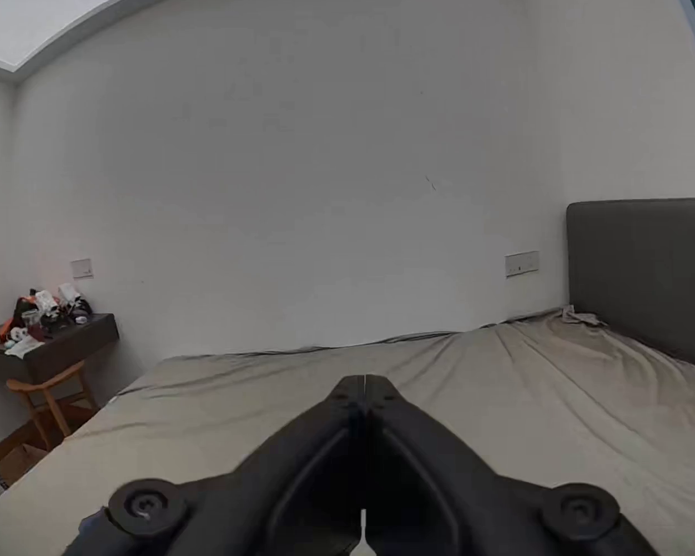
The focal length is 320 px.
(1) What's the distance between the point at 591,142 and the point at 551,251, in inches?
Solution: That's roughly 21 inches.
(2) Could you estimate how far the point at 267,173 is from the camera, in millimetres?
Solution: Roughly 1224 millimetres.
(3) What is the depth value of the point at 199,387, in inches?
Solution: Around 43 inches.
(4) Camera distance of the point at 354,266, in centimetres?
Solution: The camera is 129 centimetres from the point at 354,266.
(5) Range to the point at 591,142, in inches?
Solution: About 38 inches.
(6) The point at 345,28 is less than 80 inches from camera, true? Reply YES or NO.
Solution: YES
